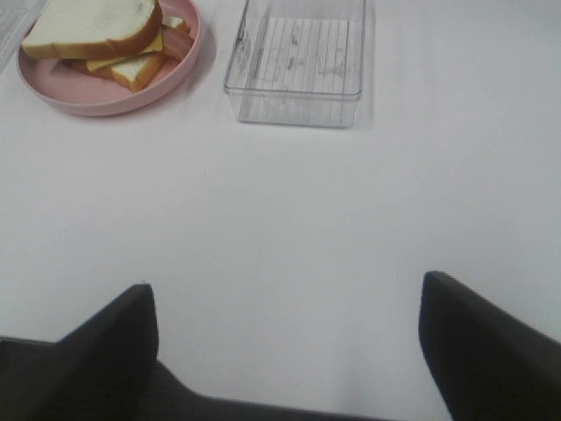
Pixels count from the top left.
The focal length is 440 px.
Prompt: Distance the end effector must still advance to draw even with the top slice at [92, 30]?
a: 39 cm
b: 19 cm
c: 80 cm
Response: a

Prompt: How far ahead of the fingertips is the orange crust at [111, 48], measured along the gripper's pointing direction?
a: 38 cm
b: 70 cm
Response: a

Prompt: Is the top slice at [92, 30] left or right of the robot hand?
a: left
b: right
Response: a

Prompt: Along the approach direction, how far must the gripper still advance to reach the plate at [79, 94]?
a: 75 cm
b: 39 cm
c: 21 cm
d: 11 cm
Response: b

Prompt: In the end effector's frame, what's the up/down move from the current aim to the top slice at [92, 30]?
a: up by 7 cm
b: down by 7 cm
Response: a

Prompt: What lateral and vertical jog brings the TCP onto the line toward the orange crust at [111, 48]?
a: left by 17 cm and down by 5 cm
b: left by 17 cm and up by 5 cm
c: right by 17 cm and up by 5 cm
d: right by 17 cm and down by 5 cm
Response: b

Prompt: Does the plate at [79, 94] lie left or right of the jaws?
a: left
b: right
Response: a

